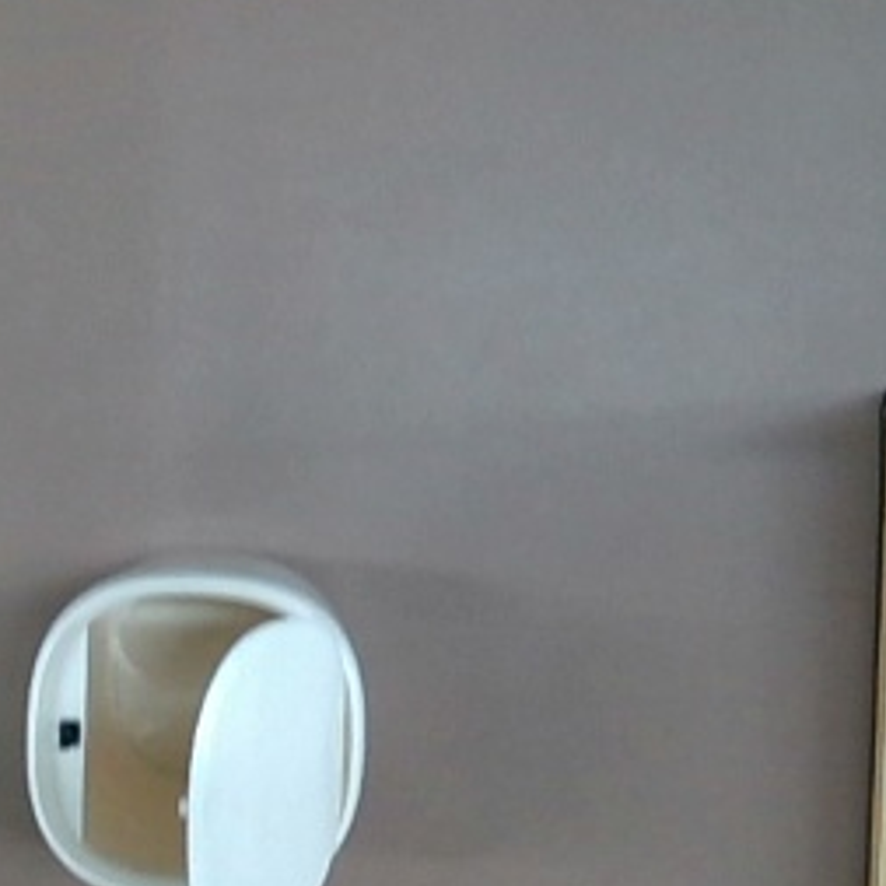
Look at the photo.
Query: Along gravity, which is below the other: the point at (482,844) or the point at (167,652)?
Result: point at (482,844)
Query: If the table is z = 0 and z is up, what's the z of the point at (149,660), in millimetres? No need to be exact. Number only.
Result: 128
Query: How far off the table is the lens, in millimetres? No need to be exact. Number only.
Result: 656
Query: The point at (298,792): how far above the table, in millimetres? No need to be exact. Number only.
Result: 139
